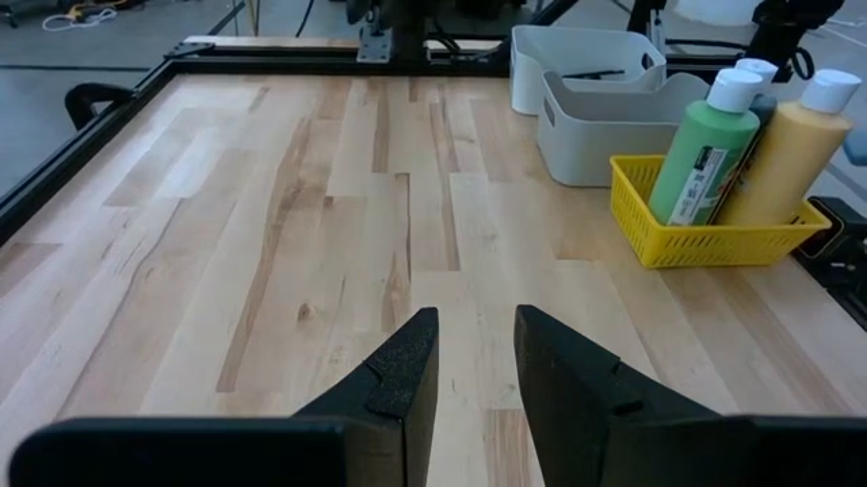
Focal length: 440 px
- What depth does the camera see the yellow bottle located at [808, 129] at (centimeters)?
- approx. 31.1cm
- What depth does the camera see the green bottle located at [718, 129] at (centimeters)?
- approx. 30.6cm
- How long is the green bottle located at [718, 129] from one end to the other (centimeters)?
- approx. 12.1cm
